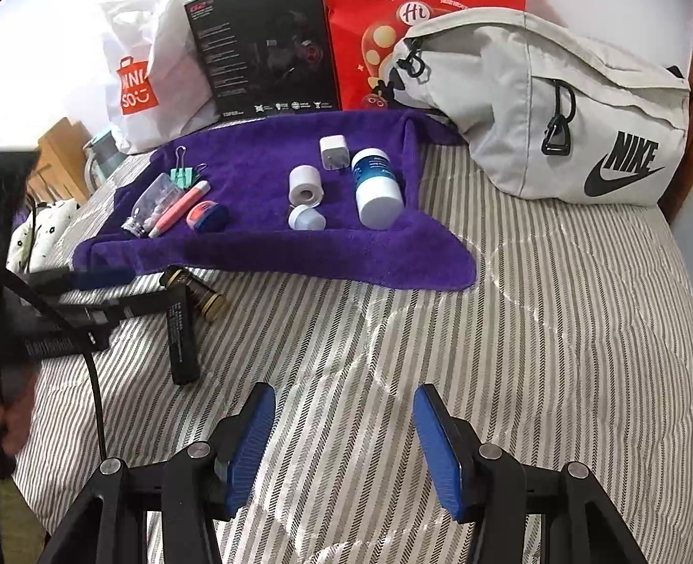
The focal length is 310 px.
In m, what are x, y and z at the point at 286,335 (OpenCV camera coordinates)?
(-0.041, 0.037, 0.209)

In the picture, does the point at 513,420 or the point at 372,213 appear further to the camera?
the point at 372,213

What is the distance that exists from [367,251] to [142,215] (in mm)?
250

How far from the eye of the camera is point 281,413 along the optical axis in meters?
0.177

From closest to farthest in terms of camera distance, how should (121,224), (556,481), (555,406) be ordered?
(556,481), (555,406), (121,224)

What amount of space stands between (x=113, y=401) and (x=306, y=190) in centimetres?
24.5

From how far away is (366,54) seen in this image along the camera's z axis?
0.304 metres

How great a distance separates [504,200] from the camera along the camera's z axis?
0.268 metres

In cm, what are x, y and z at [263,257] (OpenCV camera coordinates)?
(-6.2, -1.9, 23.1)

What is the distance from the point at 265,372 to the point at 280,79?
0.399m

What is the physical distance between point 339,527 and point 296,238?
18.4 centimetres

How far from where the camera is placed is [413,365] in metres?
0.186

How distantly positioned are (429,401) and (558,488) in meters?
0.054

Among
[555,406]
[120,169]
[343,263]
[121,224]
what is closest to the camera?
[555,406]

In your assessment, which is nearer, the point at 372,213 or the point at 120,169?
the point at 372,213

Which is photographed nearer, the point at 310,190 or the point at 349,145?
the point at 310,190

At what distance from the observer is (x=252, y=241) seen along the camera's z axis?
22.1 cm

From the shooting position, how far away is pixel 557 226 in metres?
0.244

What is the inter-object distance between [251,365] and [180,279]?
10.7 centimetres

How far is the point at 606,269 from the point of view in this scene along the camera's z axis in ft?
0.687

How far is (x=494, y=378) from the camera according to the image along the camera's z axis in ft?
0.565

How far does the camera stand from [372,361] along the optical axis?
19.1cm

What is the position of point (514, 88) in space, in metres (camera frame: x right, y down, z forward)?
(0.133, -0.159, 0.189)
